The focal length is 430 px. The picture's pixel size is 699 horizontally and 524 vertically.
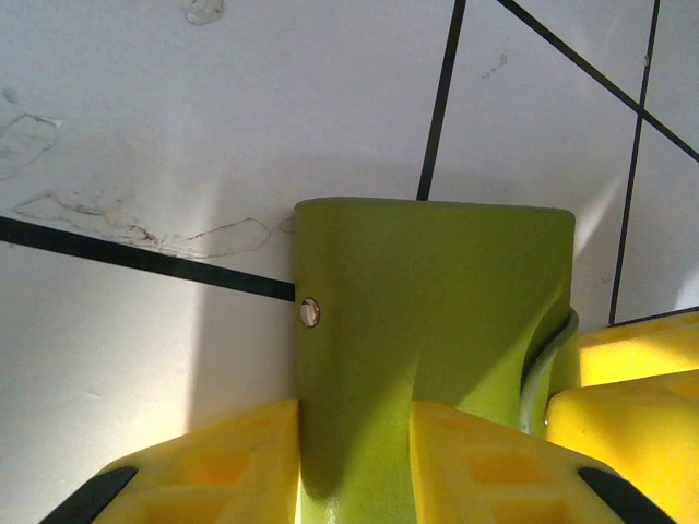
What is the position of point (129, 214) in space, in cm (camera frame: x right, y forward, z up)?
(-4.0, 8.0, 0.9)

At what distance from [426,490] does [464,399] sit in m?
0.029

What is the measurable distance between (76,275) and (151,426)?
0.032 metres

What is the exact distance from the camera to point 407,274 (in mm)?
90

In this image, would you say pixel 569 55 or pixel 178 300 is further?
pixel 569 55

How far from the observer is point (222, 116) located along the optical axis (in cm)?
8.8

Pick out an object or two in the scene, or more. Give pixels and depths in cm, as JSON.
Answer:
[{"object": "green cover", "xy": [437, 295], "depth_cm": 9.4}]

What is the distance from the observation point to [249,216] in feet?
0.299

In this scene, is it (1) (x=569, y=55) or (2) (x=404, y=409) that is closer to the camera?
(2) (x=404, y=409)

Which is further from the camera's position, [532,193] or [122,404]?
[532,193]

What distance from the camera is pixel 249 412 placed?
8.5 centimetres

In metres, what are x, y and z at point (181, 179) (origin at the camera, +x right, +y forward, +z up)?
(-0.032, 0.084, 0.017)

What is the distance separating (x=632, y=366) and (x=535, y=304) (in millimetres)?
42

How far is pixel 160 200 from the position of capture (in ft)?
0.270

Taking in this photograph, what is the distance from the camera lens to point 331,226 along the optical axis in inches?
3.28

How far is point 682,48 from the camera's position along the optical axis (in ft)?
0.615

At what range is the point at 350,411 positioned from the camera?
0.086 meters
